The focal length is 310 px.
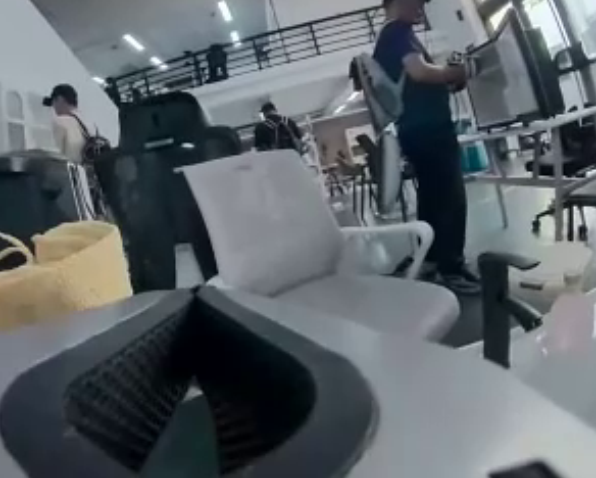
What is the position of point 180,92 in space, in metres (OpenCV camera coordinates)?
(-0.366, -0.465, 0.870)

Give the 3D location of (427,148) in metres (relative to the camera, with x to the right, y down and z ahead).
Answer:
(0.669, -0.418, 1.554)

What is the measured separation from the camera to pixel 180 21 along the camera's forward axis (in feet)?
17.099

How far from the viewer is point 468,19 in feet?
14.787

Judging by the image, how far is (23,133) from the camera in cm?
163.1

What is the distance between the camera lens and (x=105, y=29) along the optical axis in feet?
14.947

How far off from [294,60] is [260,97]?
0.983m

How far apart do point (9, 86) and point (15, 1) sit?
117.8 cm

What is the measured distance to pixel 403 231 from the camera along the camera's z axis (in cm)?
94.6

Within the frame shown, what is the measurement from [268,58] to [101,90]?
11.486ft

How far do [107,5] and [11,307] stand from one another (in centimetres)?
714.8

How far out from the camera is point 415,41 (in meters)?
1.356

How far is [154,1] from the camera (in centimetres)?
457.4

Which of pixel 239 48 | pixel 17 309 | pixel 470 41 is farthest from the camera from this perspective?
pixel 239 48

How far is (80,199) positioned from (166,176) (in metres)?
0.435

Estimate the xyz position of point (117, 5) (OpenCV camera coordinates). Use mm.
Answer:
(-3474, -4666, 4280)

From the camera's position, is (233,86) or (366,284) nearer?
(366,284)

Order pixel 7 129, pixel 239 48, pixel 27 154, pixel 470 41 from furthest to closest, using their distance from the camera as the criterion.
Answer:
pixel 239 48 → pixel 470 41 → pixel 7 129 → pixel 27 154

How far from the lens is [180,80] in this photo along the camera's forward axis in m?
5.197

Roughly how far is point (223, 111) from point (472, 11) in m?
5.006

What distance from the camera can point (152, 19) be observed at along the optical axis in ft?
15.918

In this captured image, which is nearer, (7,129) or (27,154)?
(27,154)

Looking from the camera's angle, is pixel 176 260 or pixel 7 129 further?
pixel 7 129
